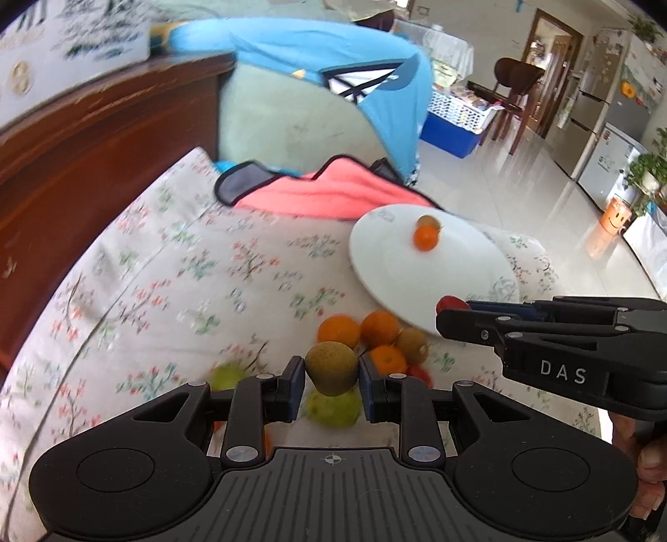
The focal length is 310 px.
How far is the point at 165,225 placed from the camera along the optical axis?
11.99 inches

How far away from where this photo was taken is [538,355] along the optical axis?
0.10 meters

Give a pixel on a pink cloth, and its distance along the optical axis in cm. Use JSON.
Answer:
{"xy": [329, 195], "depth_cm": 37.1}

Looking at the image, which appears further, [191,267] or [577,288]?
[577,288]

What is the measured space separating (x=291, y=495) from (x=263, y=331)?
8.08 inches

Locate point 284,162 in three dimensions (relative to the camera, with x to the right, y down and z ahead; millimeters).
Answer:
(-81, -201, 464)

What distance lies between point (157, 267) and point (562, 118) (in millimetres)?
3916

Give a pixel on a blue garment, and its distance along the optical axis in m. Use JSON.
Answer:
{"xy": [291, 58], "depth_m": 0.343}

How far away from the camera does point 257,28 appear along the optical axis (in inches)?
12.61

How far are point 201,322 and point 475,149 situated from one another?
2.19 meters

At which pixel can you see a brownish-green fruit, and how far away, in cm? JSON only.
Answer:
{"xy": [332, 367], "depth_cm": 14.1}

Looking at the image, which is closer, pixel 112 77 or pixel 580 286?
pixel 112 77

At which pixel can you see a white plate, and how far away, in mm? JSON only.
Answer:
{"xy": [392, 267], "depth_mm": 322}

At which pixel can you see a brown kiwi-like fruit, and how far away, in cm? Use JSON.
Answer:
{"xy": [412, 343], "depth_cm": 23.7}

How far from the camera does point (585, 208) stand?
1783mm

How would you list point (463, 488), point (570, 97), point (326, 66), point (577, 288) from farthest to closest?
point (570, 97)
point (577, 288)
point (326, 66)
point (463, 488)

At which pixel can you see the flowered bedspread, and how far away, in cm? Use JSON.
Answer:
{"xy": [175, 284], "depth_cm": 26.3}

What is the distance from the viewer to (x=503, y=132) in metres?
2.29

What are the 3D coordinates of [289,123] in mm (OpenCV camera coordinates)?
(-67, -248, 417)

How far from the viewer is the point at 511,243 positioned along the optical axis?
42.8 centimetres

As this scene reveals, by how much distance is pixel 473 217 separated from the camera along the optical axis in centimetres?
114.7

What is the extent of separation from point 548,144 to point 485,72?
1.18m

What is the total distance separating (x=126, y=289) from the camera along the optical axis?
0.819 ft
